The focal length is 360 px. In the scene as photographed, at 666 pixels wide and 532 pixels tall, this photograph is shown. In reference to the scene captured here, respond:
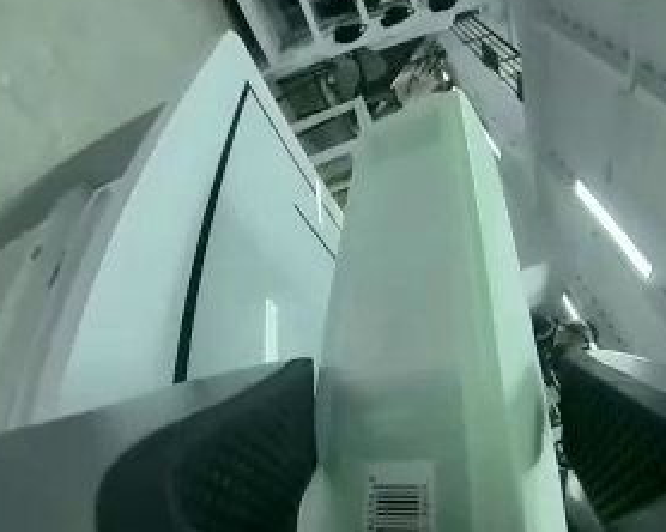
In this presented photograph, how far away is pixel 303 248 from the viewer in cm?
39.3

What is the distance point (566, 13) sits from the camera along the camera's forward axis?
2.377m

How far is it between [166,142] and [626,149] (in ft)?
12.012

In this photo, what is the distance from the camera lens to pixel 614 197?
3027mm

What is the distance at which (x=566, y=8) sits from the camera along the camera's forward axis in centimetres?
234.3

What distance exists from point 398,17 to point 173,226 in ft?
9.805

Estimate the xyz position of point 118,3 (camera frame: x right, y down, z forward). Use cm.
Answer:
(-103.0, -107.6, 131.3)

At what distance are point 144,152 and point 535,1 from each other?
4104 mm

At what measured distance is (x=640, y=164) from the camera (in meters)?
2.345

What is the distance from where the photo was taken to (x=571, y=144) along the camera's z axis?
11.538 feet

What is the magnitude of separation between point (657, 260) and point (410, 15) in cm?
330.0

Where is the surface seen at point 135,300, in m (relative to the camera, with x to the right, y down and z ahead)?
(-0.090, 0.018, 0.167)

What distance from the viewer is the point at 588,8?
2051 mm

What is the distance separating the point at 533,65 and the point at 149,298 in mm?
4436

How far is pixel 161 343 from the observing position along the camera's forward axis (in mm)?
176

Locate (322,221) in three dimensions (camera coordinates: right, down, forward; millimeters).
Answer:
(-15, -58, 486)

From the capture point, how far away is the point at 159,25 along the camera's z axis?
160.4cm

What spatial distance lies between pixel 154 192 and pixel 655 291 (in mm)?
4185
